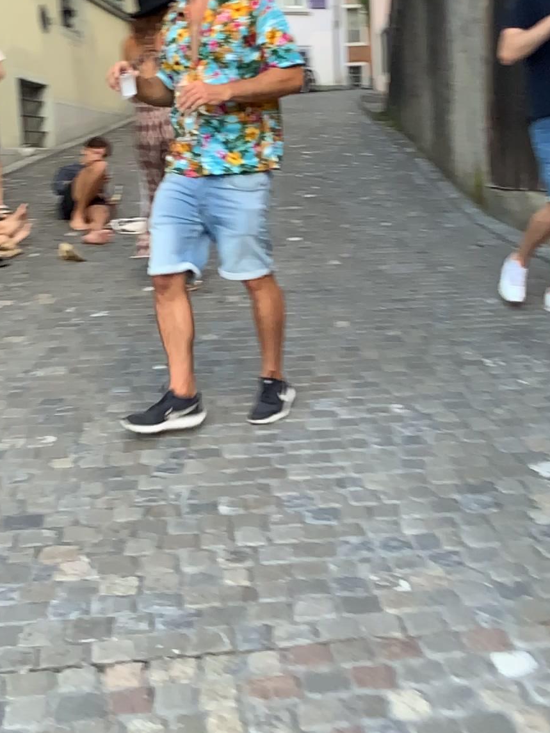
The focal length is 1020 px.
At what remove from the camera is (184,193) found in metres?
3.50

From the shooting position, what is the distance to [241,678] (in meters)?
2.26

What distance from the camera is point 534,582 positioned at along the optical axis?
102 inches

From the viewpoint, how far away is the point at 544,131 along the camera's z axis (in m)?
4.74

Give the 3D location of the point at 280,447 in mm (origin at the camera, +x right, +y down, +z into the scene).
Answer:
(17, 273, 3493)

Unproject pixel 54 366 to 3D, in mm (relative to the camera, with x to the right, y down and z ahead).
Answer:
(-930, -3, 4337)

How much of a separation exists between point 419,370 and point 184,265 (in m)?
1.19

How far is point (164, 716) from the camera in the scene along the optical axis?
2.14 meters

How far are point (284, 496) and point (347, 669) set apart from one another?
90cm

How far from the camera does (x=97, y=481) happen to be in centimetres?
324

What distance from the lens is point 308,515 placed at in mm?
3004

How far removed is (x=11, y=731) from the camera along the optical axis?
212cm

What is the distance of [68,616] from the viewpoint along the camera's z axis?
98.6 inches

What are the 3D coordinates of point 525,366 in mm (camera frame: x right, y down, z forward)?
(1029, -1, 4211)
